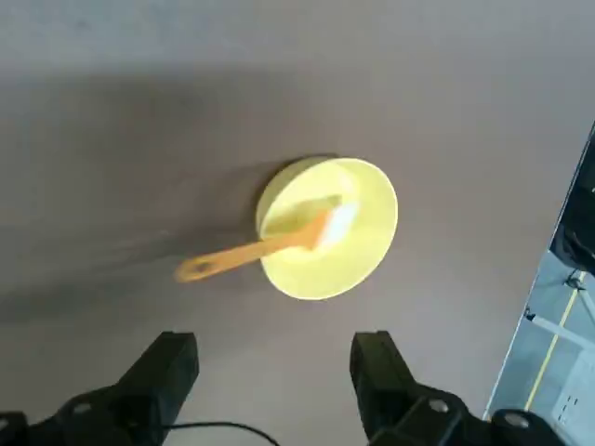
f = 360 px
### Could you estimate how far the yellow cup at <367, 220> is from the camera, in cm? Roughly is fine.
31 cm

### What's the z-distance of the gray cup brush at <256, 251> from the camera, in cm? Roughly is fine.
24 cm

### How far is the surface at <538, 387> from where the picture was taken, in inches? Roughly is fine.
106 in

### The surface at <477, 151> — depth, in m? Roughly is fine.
0.37 m

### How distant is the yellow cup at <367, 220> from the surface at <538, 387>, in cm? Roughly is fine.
318 cm

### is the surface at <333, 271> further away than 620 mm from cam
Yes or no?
no

